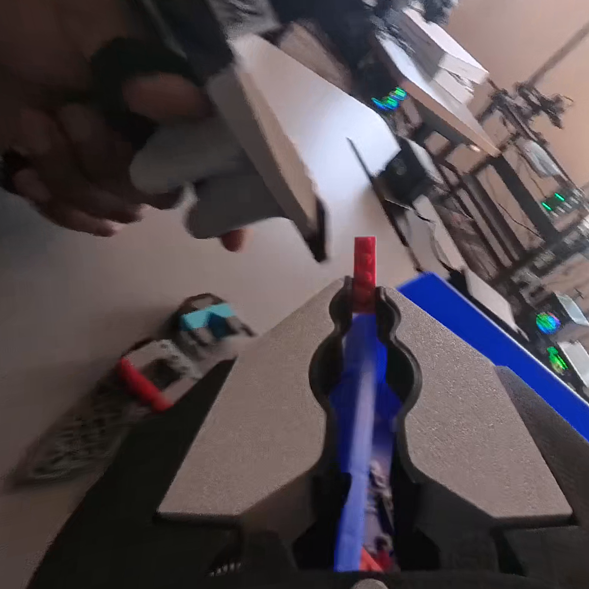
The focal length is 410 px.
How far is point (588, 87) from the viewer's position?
309.1cm

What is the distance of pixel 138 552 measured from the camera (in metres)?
0.062

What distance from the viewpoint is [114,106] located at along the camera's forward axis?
19.1 cm

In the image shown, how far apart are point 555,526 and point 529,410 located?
2.5cm

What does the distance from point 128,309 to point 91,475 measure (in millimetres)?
91

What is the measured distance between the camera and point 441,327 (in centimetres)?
10.4

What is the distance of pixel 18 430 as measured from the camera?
0.618ft

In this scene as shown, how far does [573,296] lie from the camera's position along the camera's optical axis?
3064 mm

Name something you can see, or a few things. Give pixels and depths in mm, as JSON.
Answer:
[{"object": "small red brick", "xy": [365, 267], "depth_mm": 145}]

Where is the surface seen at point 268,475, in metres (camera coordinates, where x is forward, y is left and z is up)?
(0.070, 0.003, -0.031)

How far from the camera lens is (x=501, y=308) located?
54.1 centimetres

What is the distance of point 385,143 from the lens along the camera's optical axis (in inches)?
28.71

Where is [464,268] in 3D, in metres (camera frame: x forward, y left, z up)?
(0.540, -0.243, 0.035)
